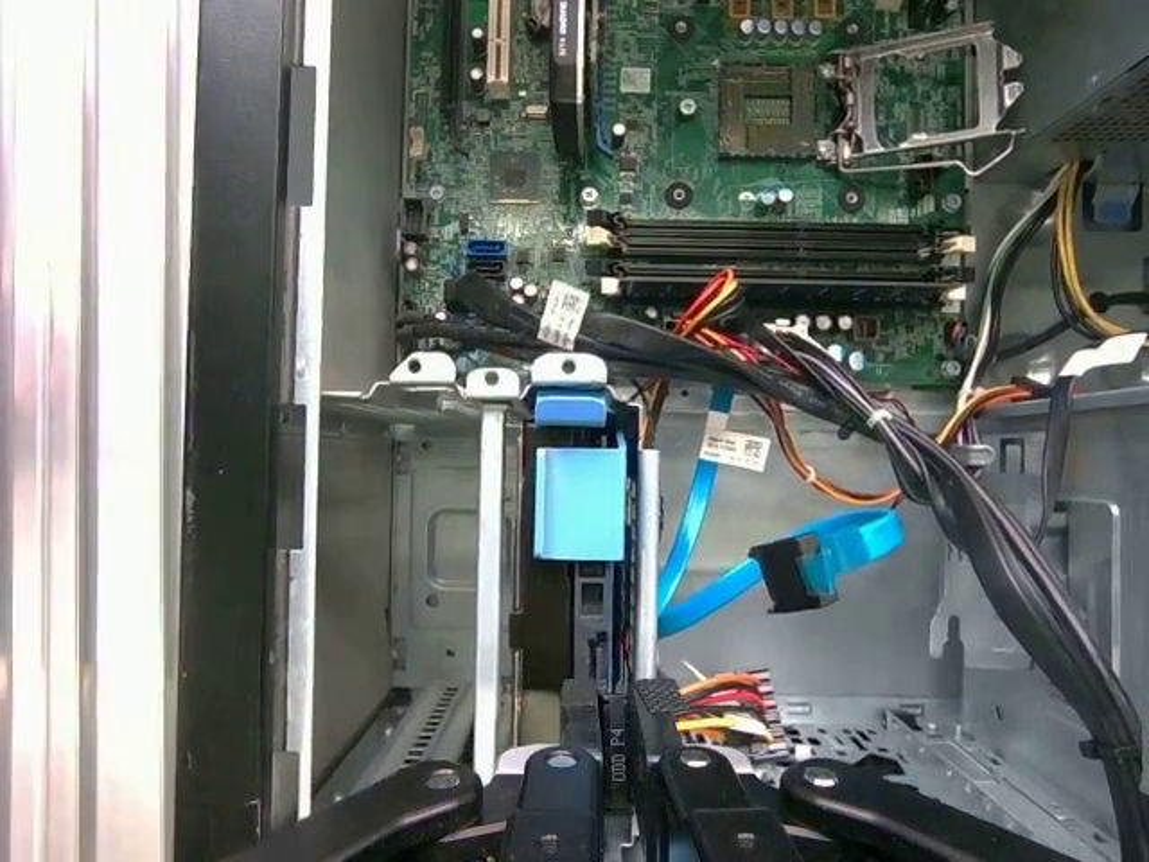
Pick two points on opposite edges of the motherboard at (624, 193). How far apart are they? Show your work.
Physical size ≈ 24.2 cm
Edge pixels: (404, 193), (963, 193)
Size in the image = 963 − 404 = 559 px
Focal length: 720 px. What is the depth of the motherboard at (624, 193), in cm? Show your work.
Distance = focal length × physical size / size in the image = 720 × 24.2 / 559 = 31.2 cm
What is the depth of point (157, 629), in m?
0.326
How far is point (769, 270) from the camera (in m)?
0.300
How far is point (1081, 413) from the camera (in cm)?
22.9
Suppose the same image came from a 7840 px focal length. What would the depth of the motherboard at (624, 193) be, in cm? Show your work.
Distance = focal length × physical size / size in the image = 7840 × 24.2 / 559 = 339.4 cm
